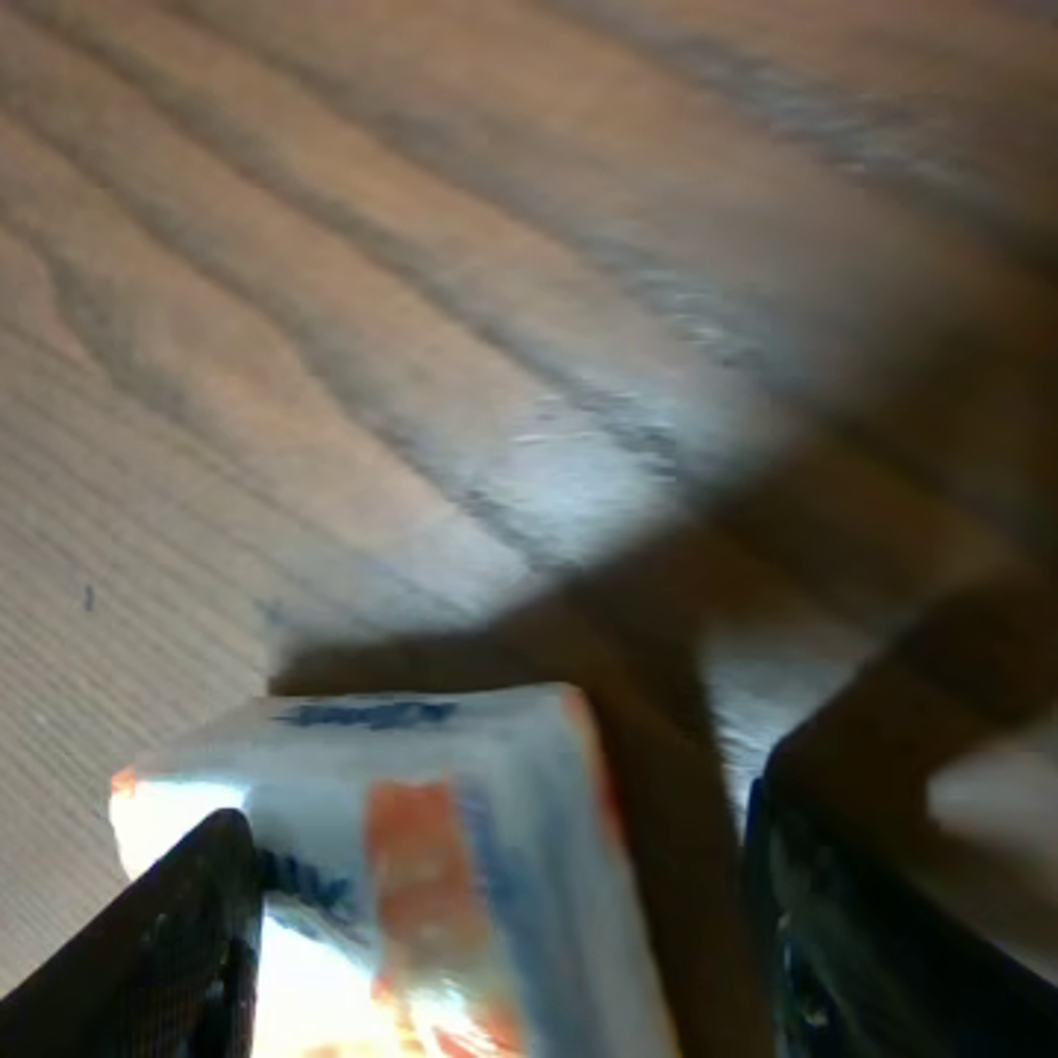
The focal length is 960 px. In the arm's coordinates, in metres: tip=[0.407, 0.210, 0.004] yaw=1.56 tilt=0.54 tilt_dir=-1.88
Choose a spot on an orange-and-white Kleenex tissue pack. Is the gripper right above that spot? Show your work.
Orange-and-white Kleenex tissue pack: pixel (451, 941)
Spot straight below the gripper: (477, 875)
Error right in the image: about 0.001 m
Error up in the image: about -0.002 m
Image right, in the arm's axes = (cos(yaw), sin(yaw)) = (cos(1.56), sin(1.56)) = (0.011, 1.000)
Image up, in the arm's axes = (-sin(yaw), cos(yaw)) = (-1.000, 0.011)
Move = error right * image right + error up * image up = 0.001 * (0.011, 1.000) + (-0.002) * (-1.000, 0.011) = (0.002, 0.001) m
Target = tip + move = (0.407, 0.210) + (0.002, 0.001) = (0.409, 0.211) m
Distance to move = sqrt(0.002^2 + 0.001^2) = 0.002 m
Lined up (within 0.02 m)? 0.002 < 0.02, so yes
